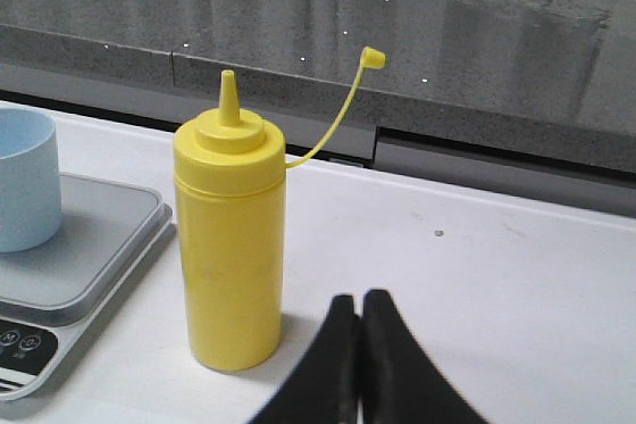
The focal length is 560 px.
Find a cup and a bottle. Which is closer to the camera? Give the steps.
Cup: pixel (31, 217), depth ≈ 38.9 cm
Bottle: pixel (231, 166), depth ≈ 29.8 cm
Depths: 29.8 < 38.9
Closer: bottle
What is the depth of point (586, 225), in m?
0.564
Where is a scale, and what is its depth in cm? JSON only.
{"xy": [57, 285], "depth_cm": 38.2}
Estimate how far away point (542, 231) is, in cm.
55.0
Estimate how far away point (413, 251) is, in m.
0.506
